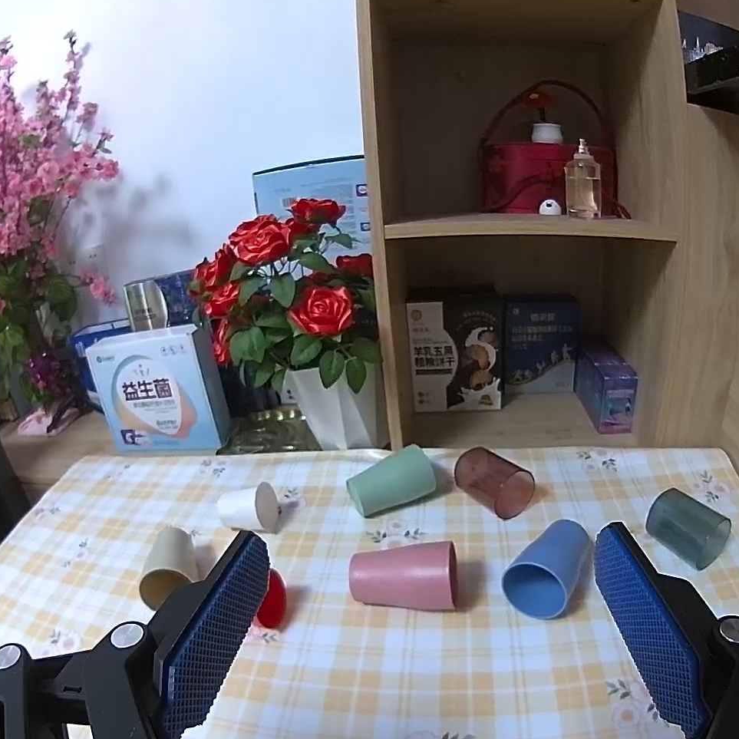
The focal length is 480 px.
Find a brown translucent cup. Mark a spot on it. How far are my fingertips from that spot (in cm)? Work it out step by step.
Where the fingertips would meet: at (431, 545), depth ≈ 12.9 cm
Brown translucent cup: at (483, 474), depth ≈ 61.1 cm
Forward = object depth − fingertip depth = 61.1 − 12.9 = 48.2 cm
Right of the fingertips ≈ 7.2 cm
Down from the fingertips ≈ 4.2 cm
Straight-line distance = √(forward² + right² + down²) = √(48.2² + 7.2² + 4.2²) = 48.9 cm
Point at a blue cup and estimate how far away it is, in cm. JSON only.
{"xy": [560, 554], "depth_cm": 44.7}
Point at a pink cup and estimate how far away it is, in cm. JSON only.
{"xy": [416, 578], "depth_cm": 44.4}
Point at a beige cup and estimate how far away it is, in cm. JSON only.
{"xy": [168, 568], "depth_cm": 43.8}
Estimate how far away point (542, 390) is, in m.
0.988
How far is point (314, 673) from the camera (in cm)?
40.1
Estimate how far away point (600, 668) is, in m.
0.384
